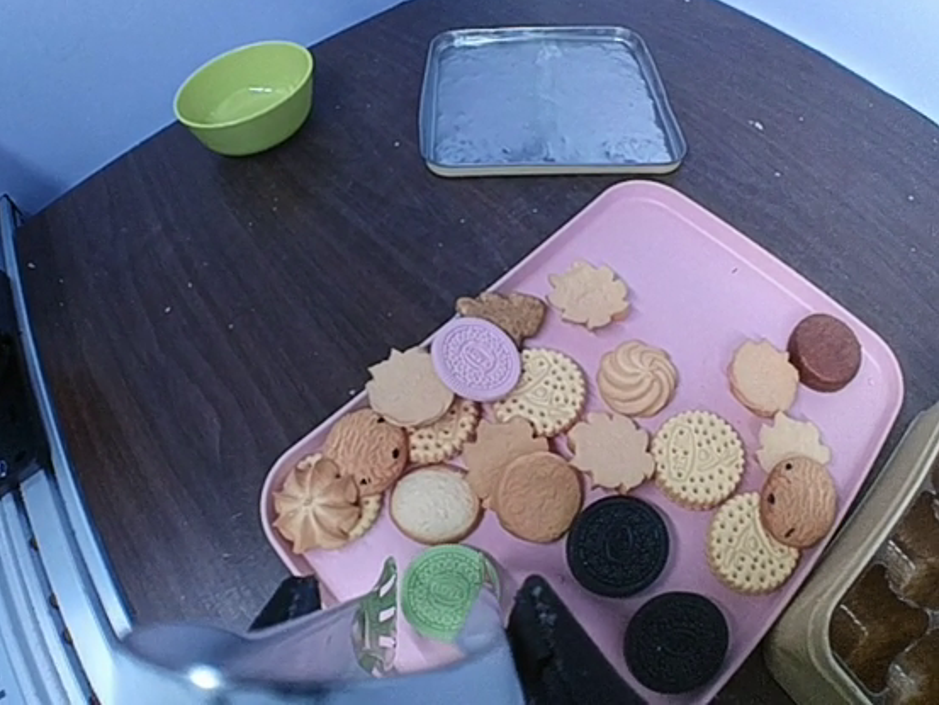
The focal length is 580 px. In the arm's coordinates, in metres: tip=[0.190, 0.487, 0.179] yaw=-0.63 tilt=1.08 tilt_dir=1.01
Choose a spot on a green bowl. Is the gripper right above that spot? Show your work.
Green bowl: at (218, 101)
Going straight down, the gripper lands at: (469, 644)
Offset right in the image ≈ -0.175 m
Offset up in the image ≈ 0.387 m
Image right, in the arm's axes = (cos(yaw), sin(yaw)) = (cos(-0.63), sin(-0.63)) = (0.808, -0.589)
Image up, in the arm's axes = (-sin(yaw), cos(yaw)) = (0.589, 0.808)
Move = offset right × image right + offset up × image up = -0.175 × (0.808, -0.589) + 0.387 × (0.589, 0.808) = (0.087, 0.416) m
Target = tip + move = (0.190, 0.487) + (0.087, 0.416) = (0.277, 0.903) m
Distance to move = √(0.087² + 0.416²) = 0.425 m
Lined up (within 0.02 m)? 0.425 ≥ 0.02, so no
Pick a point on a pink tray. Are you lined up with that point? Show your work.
Pink tray: at (708, 289)
Going straight down, the gripper lands at: (469, 644)
Offset right in the image ≈ 0.151 m
Offset up in the image ≈ 0.170 m
Image right, in the arm's axes = (cos(yaw), sin(yaw)) = (cos(-0.63), sin(-0.63)) = (0.808, -0.589)
Image up, in the arm's axes = (-sin(yaw), cos(yaw)) = (0.589, 0.808)
Move = offset right × image right + offset up × image up = 0.151 × (0.808, -0.589) + 0.170 × (0.589, 0.808) = (0.222, 0.048) m
Target = tip + move = (0.190, 0.487) + (0.222, 0.048) = (0.412, 0.535) m
Distance to move = √(0.222² + 0.048²) = 0.227 m
Lined up (within 0.02 m)? 0.227 ≥ 0.02, so no
